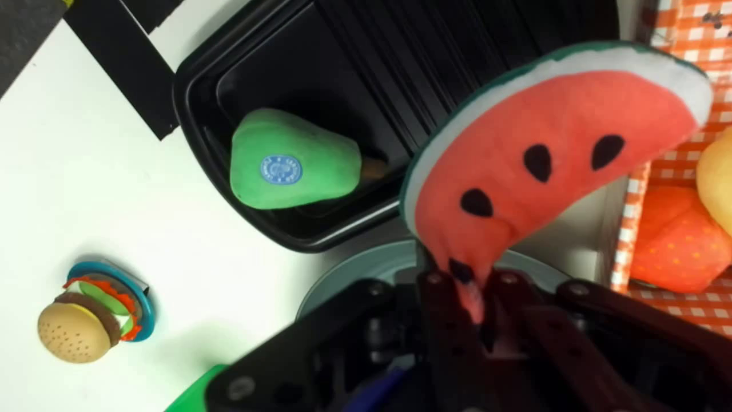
How far is the pear near column 291, row 159 from where the picture was taken? The pear near column 291, row 159 sits about 9in away.
Would you say the red watermelon slice toy near column 549, row 149 is behind the tray near column 337, row 74, depth-wise, from the camera's view? no
How far back from the lens is pixel column 11, row 258? Somewhere near 17in.
which one closer to camera, pixel column 464, row 228 or pixel column 711, row 266? Pixel column 464, row 228 is closer to the camera.
